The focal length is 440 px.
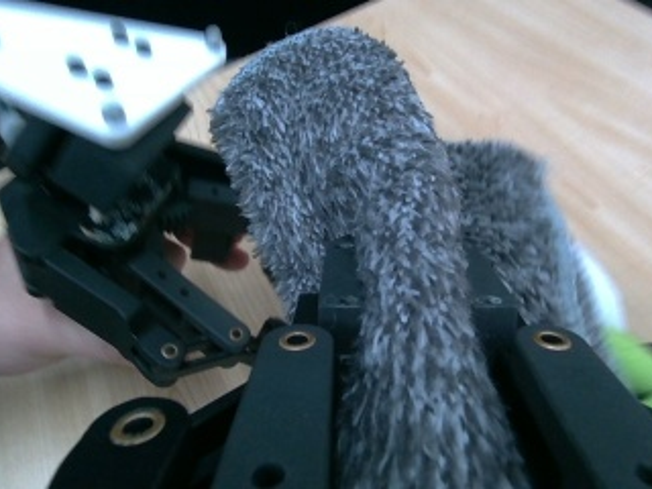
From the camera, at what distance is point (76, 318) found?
156 mm

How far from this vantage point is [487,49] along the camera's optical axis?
0.37 metres

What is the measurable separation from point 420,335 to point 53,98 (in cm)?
11.3

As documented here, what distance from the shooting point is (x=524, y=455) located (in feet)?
0.20

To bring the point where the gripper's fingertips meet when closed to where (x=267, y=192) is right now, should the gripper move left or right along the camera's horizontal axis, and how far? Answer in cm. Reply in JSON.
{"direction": "left", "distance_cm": 3.3}

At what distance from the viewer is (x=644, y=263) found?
0.25 meters

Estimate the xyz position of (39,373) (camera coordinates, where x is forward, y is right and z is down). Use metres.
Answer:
(0.288, -0.177, 0.080)

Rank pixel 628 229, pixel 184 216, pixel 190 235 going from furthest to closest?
pixel 628 229 > pixel 190 235 > pixel 184 216

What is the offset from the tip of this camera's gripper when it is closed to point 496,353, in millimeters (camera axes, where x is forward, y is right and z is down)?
(-35, 12, 13)

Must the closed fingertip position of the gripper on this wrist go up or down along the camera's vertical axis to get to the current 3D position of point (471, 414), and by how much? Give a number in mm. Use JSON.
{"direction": "down", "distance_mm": 18}

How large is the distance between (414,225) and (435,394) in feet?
0.11

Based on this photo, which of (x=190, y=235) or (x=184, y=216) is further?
(x=190, y=235)

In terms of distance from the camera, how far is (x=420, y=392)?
6.5 centimetres

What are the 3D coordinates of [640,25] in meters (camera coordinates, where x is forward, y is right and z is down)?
(0.355, 0.269, -0.188)

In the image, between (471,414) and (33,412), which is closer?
(471,414)

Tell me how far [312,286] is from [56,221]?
10.0 cm

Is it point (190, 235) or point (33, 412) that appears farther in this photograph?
point (33, 412)

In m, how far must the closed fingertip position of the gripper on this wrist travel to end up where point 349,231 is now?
0.02

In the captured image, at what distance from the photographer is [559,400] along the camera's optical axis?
56mm

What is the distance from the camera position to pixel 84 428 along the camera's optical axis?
10.36 inches

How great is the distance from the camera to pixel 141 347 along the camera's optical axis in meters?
0.15

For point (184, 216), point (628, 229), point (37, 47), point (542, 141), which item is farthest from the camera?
point (542, 141)

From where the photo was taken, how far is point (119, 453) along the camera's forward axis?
0.178 ft

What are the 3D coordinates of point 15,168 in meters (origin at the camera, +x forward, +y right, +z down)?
(0.136, -0.090, -0.022)

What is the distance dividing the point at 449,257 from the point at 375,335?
0.066 ft

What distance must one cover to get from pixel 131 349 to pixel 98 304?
18 millimetres

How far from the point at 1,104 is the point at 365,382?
4.85 inches
